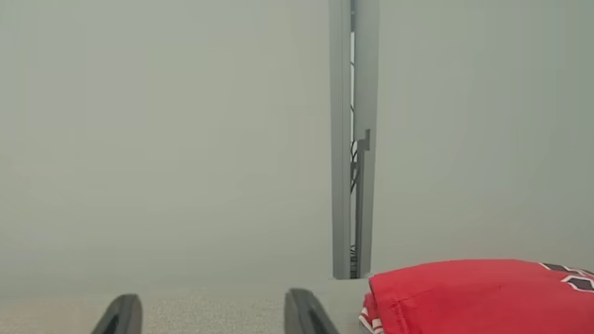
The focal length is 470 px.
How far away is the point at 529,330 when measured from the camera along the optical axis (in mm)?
340

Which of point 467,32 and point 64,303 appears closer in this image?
point 64,303

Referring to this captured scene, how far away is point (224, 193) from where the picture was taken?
810mm

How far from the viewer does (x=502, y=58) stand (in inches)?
31.74

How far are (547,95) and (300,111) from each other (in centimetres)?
37.8

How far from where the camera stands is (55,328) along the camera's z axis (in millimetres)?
438

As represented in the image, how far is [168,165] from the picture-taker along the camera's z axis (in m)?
0.789

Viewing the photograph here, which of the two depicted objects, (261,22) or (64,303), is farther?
(261,22)

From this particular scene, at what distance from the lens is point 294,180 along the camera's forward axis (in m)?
0.819

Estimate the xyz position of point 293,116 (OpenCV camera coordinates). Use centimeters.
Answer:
(-0.8, -8.1, 79.7)

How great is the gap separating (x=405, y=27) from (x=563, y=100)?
0.271 m

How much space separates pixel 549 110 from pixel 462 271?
509 mm

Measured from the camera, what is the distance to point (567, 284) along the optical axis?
1.251 ft

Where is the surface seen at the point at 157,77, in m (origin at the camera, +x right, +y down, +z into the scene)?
(-0.226, -0.146, 0.756)

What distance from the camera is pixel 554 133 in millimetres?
834

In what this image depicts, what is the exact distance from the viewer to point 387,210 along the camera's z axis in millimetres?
857

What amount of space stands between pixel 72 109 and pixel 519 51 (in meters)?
0.711

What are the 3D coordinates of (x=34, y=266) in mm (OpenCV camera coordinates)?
(-493, 185, 801)

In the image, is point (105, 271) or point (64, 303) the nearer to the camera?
point (64, 303)

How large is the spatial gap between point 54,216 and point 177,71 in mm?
344

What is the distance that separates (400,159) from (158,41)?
443 millimetres
